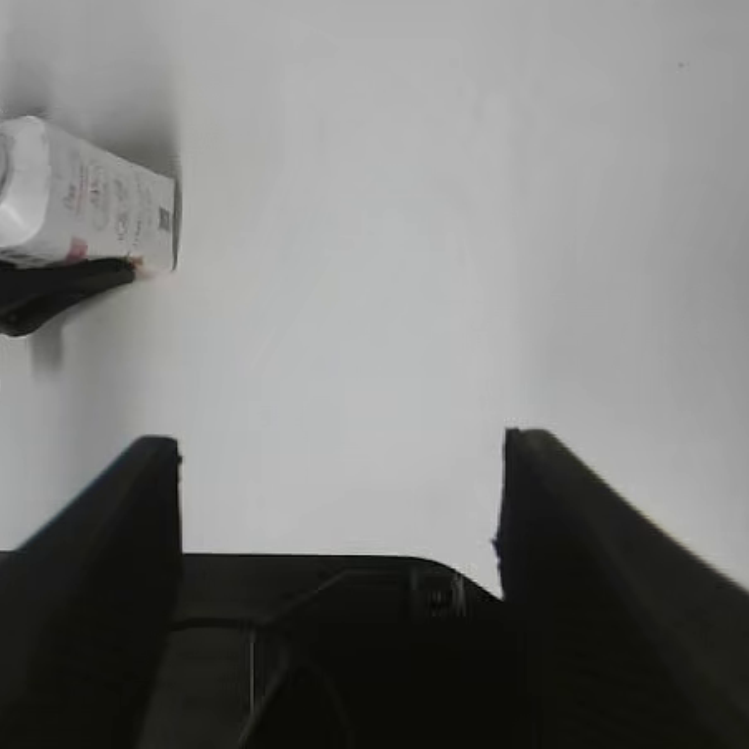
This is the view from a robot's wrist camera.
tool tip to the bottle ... 11 inches
